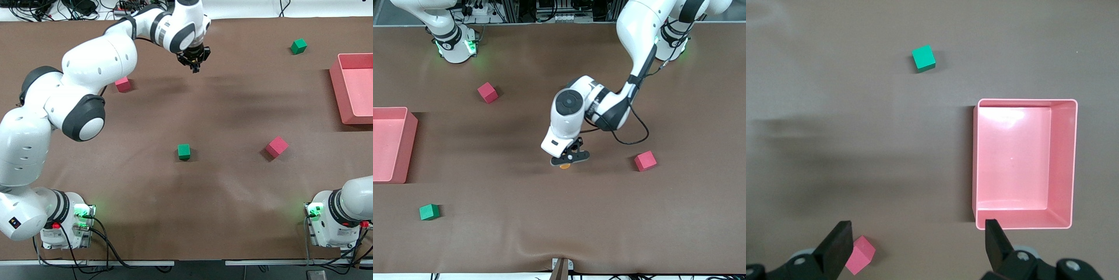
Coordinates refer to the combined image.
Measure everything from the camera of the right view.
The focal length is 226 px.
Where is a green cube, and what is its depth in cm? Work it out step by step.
Position in the image: (923, 58)
Edge pixels: (920, 47), (928, 69)
Size in pixels = √((928 - 920)² + (69 - 47)²) = 23 px
Real size ≈ 5.9 cm
Distance from the camera = focal length · real size / size in pixels = 226 · 5.9 / 23 = 58.0 cm
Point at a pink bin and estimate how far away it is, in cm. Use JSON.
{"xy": [1025, 165], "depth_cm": 64.7}
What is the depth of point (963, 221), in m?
0.658
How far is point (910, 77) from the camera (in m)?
0.625
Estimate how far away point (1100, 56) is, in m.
0.623
